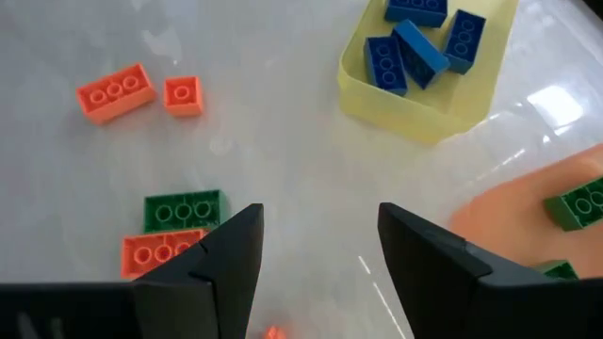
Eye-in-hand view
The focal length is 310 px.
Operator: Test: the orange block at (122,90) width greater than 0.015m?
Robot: yes
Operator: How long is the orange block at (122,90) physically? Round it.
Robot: I'd put the orange block at (122,90) at 0.06m.
